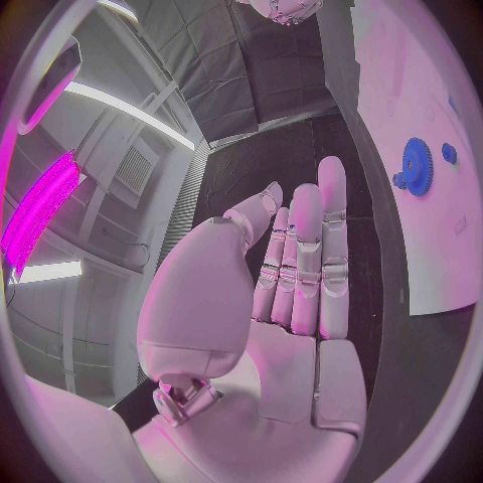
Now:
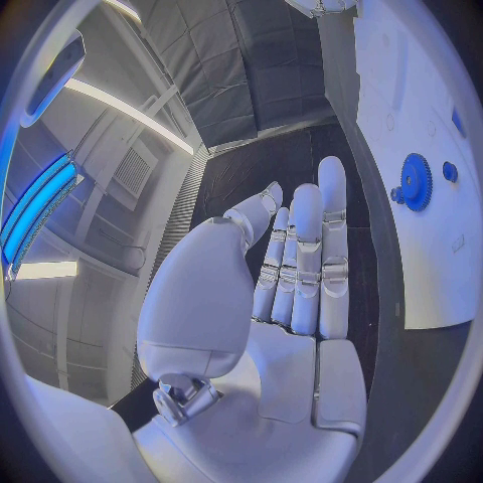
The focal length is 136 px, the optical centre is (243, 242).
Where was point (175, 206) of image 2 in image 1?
[178, 202]
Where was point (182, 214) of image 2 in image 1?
[185, 210]
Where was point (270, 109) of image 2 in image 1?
[270, 101]
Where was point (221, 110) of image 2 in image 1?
[221, 104]
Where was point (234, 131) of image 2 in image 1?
[235, 124]
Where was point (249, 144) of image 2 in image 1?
[250, 137]
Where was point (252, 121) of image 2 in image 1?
[252, 114]
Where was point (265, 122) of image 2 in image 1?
[265, 114]
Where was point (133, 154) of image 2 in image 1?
[134, 152]
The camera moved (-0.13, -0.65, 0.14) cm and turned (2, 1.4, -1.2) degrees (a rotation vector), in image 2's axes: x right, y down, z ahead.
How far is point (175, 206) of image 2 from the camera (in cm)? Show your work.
Match in image 1: (178, 202)
Lens distortion: too large to triangulate
Depth ≈ 142.3 cm
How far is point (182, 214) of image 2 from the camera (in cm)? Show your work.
Match in image 1: (185, 210)
Lens distortion: small
Without the rotation = (185, 210) rotated by (-2, -1.4, 1.2) degrees = (182, 213)
Parallax in y = 213 - 214 = -1 px, too small to triangulate
Depth ≈ 130.0 cm
